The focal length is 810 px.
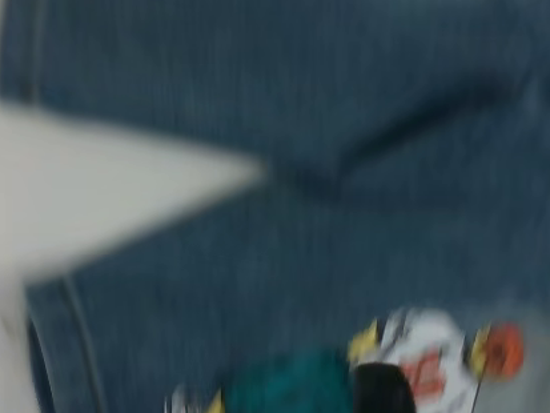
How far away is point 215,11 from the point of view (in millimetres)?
370

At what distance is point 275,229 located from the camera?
36.0cm

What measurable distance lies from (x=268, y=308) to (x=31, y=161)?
118 mm

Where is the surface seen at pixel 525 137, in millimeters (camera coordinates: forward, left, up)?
(385, -117, 32)

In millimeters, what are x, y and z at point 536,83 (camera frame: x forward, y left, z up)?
(397, -125, 59)

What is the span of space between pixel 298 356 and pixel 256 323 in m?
0.024

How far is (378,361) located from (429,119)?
0.376 feet

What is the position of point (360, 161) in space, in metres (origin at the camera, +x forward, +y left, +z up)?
(0.372, -0.039, 0.020)

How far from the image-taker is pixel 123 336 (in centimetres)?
33.5

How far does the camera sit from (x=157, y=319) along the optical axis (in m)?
0.341

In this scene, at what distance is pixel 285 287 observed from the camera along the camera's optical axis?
0.358 m

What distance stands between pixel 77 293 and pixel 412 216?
0.498 ft

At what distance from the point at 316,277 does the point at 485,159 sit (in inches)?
3.84

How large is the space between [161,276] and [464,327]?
0.142 meters

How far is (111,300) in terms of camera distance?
337 mm

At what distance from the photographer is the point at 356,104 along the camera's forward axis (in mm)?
379

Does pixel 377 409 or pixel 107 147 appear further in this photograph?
pixel 107 147

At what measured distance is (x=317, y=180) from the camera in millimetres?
367

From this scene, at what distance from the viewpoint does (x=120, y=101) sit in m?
0.354
